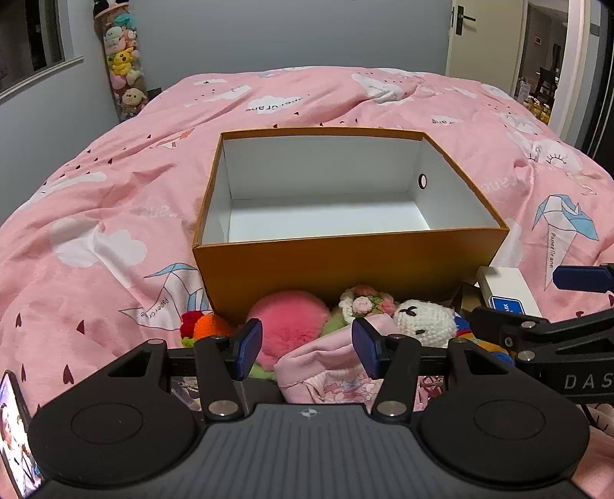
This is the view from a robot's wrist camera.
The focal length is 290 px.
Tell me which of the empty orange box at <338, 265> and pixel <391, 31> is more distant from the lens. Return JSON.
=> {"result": "pixel <391, 31>"}
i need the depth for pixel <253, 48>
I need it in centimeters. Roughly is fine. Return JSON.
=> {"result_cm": 163}
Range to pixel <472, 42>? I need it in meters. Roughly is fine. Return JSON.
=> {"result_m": 1.49}
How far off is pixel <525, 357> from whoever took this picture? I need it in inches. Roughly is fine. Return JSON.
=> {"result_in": 3}
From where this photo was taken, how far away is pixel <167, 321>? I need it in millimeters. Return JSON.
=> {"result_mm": 260}
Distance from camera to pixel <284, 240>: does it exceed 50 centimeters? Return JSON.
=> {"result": false}
